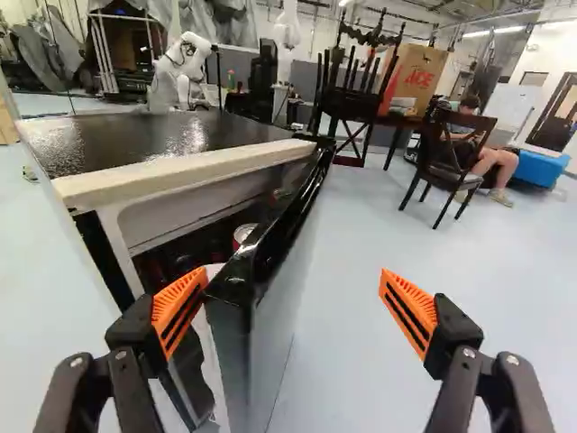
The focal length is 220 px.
Input: Estimate the camera's range to the spot at 354,277.
Output: 1.26 metres.
Input: What depth does the camera see the spot at 141,399 at?
Output: 0.08 metres.
Input: Say whether the spot at 527,50 is located less than 9.6 metres from the camera that shot this. Return a boolean.
Output: True
